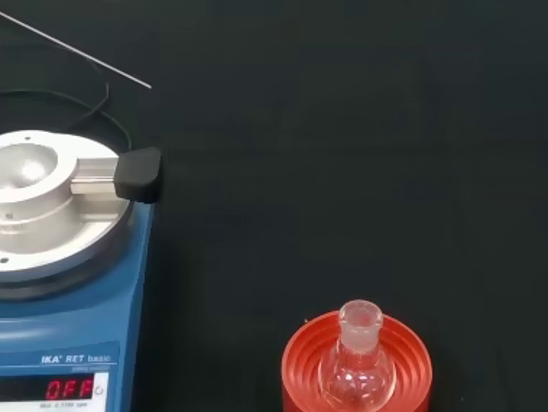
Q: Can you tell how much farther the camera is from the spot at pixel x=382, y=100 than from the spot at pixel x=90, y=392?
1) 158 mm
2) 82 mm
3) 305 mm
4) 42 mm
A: 3)
